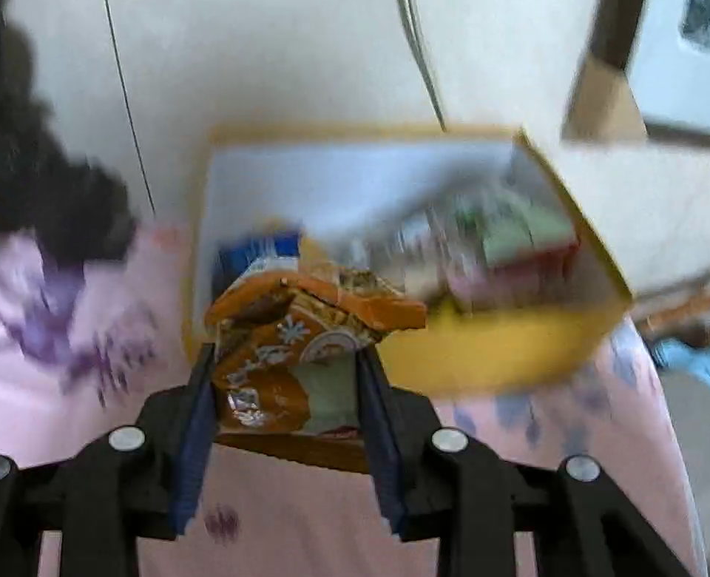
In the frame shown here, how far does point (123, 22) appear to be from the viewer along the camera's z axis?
314 mm

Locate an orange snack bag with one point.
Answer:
(286, 346)

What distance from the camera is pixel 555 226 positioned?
35.6 cm

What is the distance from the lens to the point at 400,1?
0.340 meters

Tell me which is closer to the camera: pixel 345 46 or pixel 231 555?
pixel 231 555

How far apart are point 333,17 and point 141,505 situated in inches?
15.41

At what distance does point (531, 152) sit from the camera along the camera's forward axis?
1.380 feet

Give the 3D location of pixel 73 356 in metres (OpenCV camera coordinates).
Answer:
(-0.255, 0.069, 0.358)

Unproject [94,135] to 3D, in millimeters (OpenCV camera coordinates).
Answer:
(-268, -157, 397)

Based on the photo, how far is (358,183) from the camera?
0.455 m

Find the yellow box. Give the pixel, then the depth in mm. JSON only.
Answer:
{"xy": [494, 352], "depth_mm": 309}

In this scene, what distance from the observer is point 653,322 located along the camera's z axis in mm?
624

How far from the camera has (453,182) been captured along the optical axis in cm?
47.3

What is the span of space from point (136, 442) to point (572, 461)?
0.263 feet

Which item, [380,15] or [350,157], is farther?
[350,157]

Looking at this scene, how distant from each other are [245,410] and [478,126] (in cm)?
42.3

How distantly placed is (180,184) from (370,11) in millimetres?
272

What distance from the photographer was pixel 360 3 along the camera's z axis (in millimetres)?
337

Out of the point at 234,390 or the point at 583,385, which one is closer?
the point at 234,390
